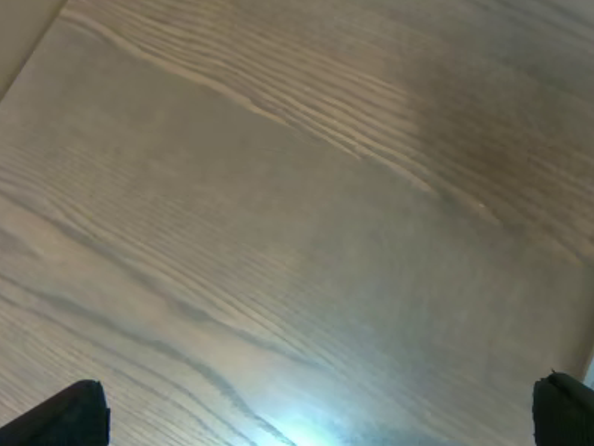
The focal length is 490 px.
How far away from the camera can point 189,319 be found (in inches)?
17.95

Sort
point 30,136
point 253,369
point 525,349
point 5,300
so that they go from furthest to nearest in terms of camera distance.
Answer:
point 30,136 → point 5,300 → point 253,369 → point 525,349

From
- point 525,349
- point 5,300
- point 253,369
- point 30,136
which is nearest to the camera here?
point 525,349

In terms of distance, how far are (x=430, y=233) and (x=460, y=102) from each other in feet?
0.426

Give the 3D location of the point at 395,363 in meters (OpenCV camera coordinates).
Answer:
(0.084, 0.120, 0.414)

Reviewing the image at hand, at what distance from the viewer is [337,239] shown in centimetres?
44.5

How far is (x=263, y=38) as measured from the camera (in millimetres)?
505

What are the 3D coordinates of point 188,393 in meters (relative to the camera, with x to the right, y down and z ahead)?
(-0.096, 0.151, 0.443)

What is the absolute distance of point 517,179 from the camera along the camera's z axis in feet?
1.398

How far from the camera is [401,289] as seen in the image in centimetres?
42.6

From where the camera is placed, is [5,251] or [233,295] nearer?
[233,295]

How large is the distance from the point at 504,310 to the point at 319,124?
239mm

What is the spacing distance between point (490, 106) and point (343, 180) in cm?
15.4

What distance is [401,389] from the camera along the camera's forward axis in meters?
0.408

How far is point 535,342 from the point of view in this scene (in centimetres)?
39.5

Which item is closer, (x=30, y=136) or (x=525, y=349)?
(x=525, y=349)

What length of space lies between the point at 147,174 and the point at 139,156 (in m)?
0.021

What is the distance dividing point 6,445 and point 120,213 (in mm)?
442

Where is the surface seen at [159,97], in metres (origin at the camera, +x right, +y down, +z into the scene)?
(-0.138, -0.127, 0.511)

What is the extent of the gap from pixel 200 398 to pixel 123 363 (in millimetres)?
80

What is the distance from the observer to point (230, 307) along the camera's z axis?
0.451m

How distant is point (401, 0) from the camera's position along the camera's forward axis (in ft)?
1.593

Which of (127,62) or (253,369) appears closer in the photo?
(253,369)
